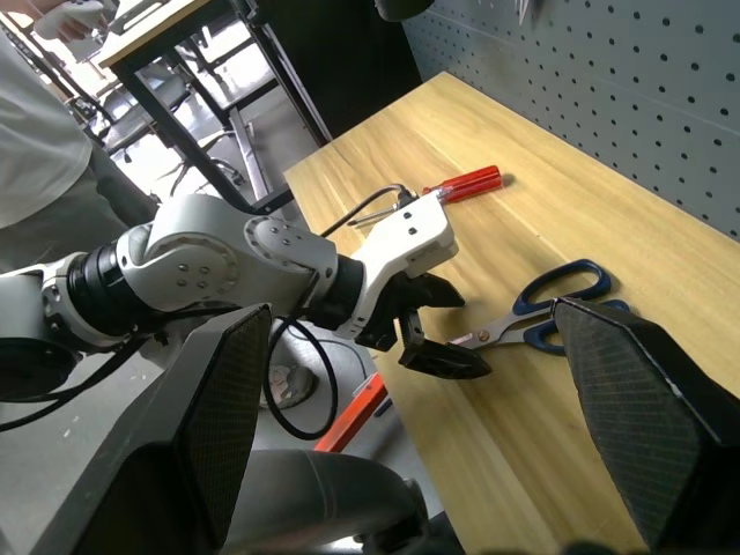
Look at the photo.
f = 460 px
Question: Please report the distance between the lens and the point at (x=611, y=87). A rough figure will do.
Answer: 37 cm

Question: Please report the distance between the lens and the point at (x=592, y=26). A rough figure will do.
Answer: 35 cm

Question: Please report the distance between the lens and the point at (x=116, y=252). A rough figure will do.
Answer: 28 cm

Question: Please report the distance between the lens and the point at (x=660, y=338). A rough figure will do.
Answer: 7 cm

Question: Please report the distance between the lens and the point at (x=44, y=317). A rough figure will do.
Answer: 28 cm

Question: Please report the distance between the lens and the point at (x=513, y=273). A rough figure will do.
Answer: 41 cm

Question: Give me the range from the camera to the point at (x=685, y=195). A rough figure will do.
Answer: 36 cm

